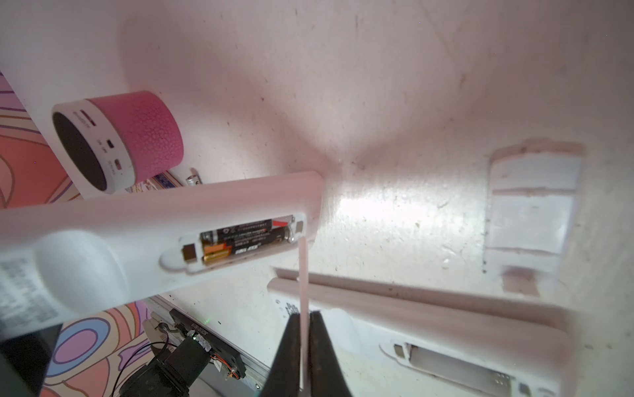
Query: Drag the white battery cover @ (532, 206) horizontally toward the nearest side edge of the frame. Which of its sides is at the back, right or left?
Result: Left
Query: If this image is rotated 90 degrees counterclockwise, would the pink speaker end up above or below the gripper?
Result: Below
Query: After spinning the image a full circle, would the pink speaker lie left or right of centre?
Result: Left
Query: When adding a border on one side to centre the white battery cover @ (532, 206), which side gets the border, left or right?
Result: Right
